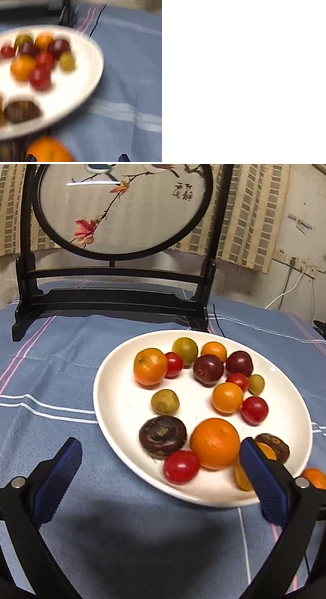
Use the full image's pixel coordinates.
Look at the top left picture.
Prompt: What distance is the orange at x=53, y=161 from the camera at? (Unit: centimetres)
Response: approx. 13.2 cm

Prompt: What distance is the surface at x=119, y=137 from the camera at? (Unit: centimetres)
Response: approx. 18.0 cm

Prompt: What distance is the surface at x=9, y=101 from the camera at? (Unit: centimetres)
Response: approx. 18.2 cm

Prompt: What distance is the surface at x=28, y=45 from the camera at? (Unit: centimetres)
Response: approx. 26.8 cm

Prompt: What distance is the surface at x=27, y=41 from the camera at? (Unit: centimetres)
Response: approx. 27.5 cm

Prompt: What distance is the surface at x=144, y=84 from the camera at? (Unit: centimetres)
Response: approx. 25.2 cm

